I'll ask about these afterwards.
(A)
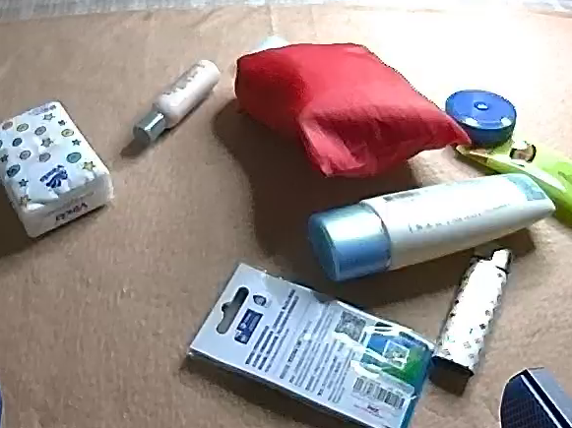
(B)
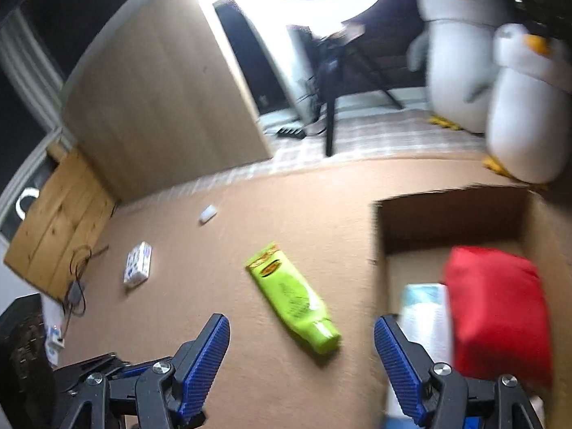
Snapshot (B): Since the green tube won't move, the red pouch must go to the left in the image to meet it.
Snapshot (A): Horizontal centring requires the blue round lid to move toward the left.
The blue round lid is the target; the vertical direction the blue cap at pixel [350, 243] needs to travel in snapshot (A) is up.
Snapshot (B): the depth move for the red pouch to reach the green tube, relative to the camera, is farther
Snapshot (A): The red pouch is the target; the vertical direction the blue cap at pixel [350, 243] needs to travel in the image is up.
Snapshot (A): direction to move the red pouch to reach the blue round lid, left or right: right
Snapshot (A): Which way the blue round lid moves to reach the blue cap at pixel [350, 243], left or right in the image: left.
